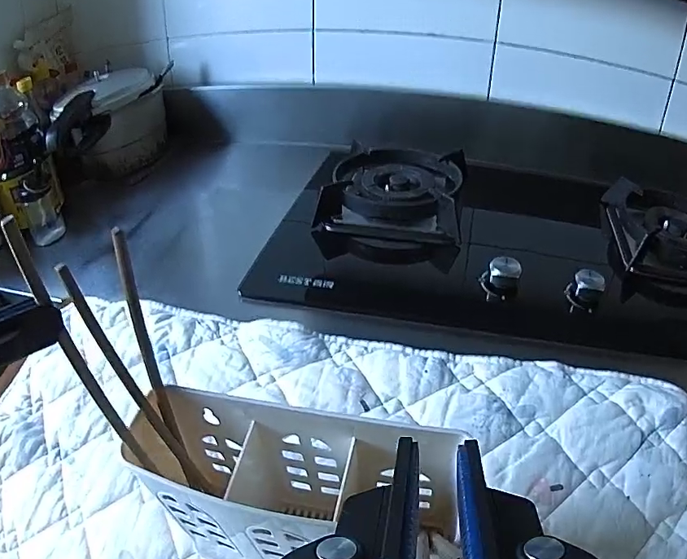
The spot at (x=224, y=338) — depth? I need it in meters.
0.529
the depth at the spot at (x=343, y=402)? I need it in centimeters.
45.1
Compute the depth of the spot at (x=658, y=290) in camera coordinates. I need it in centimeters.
58.8
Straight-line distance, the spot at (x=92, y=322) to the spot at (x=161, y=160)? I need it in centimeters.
79.1
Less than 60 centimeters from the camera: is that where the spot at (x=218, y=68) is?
no
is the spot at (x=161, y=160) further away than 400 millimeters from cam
yes
